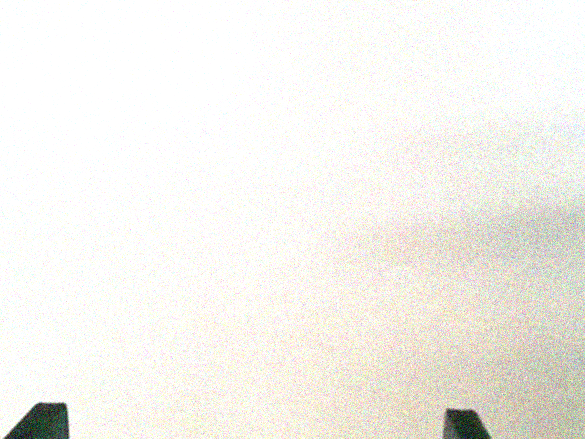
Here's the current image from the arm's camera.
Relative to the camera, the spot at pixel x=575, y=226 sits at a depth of 59.3 centimeters.
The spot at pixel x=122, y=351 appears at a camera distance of 61.9 centimeters.
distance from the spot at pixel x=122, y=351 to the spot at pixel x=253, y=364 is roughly 12.8 centimeters
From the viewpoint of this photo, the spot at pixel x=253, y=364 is 61.9 centimeters away.
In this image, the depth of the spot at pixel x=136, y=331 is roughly 61.6 centimeters.
